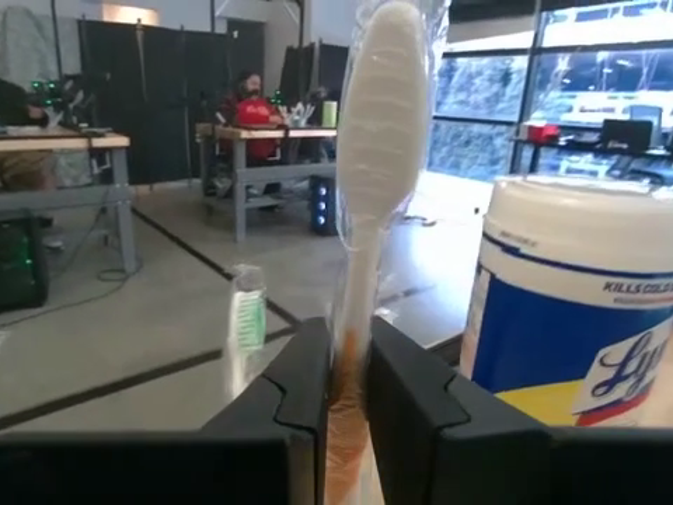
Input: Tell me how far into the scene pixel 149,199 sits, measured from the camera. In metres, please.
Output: 4.85 m
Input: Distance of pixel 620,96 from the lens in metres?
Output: 4.24 m
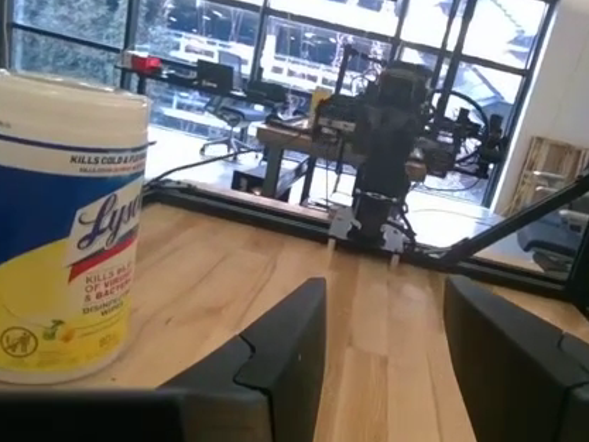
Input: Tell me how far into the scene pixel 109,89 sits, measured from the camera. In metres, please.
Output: 0.35 m
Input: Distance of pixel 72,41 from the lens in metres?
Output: 4.85 m
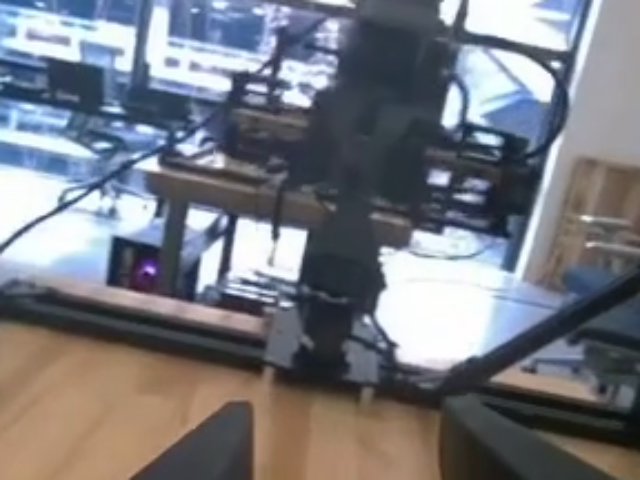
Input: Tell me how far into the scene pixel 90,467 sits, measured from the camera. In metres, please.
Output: 0.53 m
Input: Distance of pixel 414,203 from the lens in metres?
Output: 0.46 m
